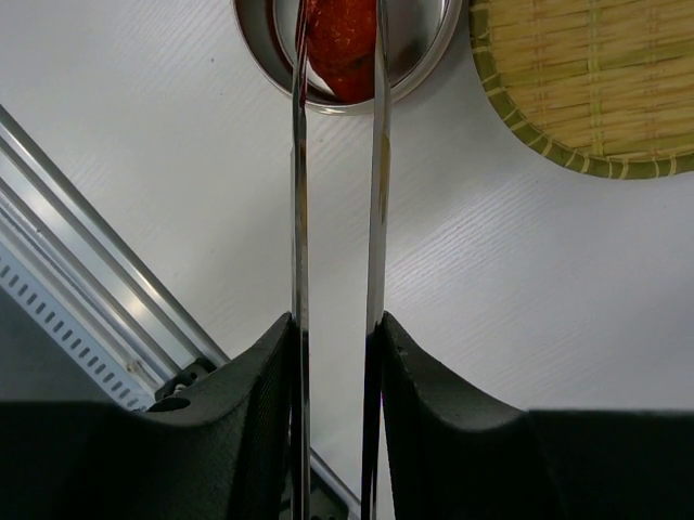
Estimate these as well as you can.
Checking the point at (463, 241) against the point at (338, 30), the farther from the camera turns out to be the point at (463, 241).
Out of the point at (609, 424) and the point at (446, 166), closest to the camera is the point at (609, 424).
Along the camera's viewing axis, the point at (473, 374) is 31.1 cm out.
Comparing how far the point at (668, 268) and the point at (115, 333) are from the camera, the farther is the point at (115, 333).
Measured in 3D, the distance from the point at (609, 424) to the point at (115, 333) is 41.0 cm.
